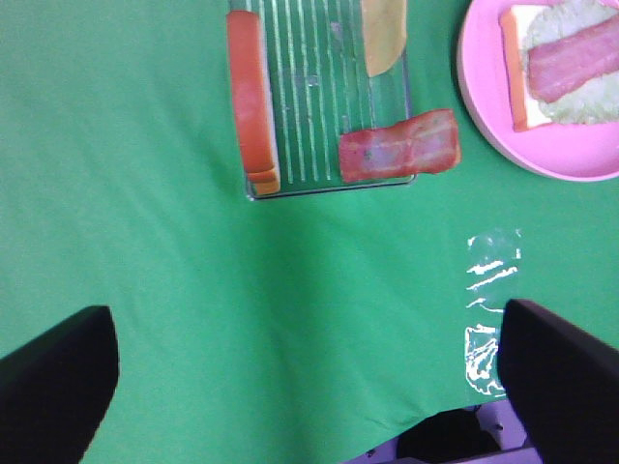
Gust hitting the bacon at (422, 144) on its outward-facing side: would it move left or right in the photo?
Left.
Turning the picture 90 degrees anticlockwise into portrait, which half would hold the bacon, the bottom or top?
Top.
